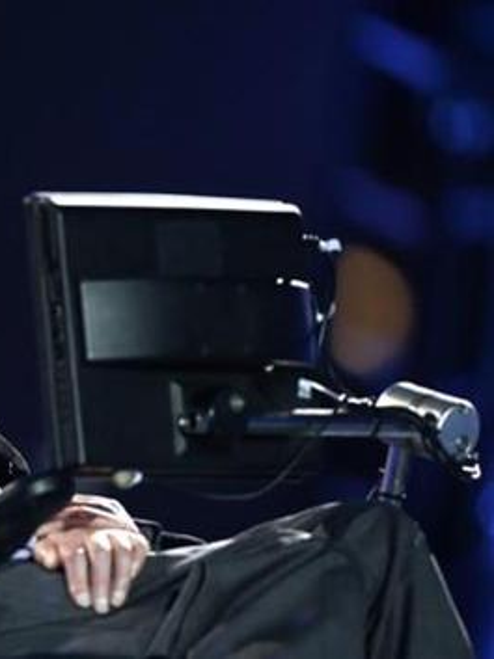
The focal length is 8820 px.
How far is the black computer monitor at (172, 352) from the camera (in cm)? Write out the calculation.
Edges: (38, 332), (320, 332)
True size ~ 24.6 cm
Size in pixels = 320 - 38 = 282 px
Depth = focal length * true size / size in pixels = 8820 * 24.6 / 282 = 769.4 cm
